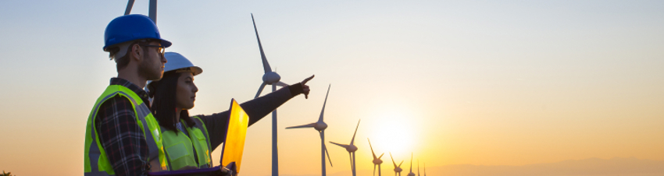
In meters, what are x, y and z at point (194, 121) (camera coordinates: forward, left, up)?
(6.34, 1.63, -0.39)

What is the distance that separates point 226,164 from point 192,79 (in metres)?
2.60

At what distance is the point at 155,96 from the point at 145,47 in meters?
1.46

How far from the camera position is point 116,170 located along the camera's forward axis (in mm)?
3709

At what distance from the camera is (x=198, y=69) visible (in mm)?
6617

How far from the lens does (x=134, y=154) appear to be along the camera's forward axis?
370cm

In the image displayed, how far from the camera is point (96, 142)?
3.88 meters

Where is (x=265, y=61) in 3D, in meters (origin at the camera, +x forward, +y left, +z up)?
(36.59, 4.57, 1.84)

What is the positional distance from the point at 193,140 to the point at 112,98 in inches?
80.3

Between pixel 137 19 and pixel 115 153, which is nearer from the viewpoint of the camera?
pixel 115 153

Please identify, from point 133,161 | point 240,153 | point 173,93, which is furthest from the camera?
point 173,93

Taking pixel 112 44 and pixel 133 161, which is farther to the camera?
pixel 112 44

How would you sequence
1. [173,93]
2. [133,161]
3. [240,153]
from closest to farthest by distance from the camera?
[133,161] < [240,153] < [173,93]

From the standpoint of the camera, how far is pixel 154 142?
4156mm

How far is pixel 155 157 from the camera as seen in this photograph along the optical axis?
13.7 feet

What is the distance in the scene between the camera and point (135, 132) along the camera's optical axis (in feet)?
12.5

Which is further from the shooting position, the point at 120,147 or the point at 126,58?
the point at 126,58

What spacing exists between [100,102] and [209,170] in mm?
1043

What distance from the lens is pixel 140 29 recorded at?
15.2ft

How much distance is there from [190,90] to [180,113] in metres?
0.31

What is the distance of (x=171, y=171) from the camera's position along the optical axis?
3.46 metres

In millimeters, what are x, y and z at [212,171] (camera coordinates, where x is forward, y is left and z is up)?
(3520, 789, -552)

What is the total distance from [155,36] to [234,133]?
1194mm
